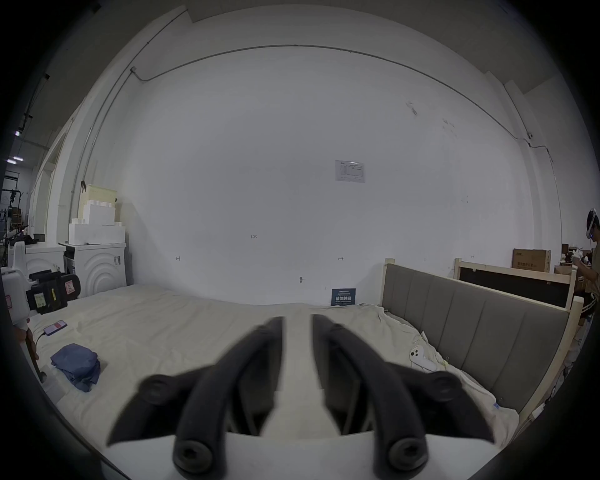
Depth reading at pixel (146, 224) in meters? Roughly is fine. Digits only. 1.18
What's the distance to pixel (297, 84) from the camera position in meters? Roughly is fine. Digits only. 1.19
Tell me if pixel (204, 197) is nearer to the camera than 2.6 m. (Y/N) Y
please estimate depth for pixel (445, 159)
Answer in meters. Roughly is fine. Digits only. 1.23
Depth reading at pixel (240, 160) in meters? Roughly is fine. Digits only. 1.19
